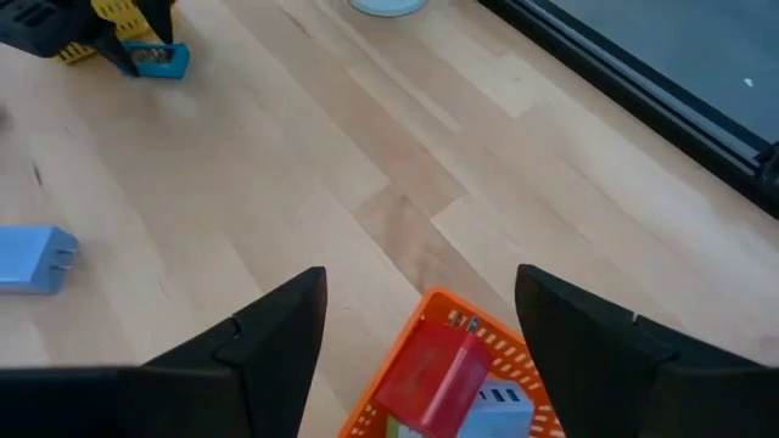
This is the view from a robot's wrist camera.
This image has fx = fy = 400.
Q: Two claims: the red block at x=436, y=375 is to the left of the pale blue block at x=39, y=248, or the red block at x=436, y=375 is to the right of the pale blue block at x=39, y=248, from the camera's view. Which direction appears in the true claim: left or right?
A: Right
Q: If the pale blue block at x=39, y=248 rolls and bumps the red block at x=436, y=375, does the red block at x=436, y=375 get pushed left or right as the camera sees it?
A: Right
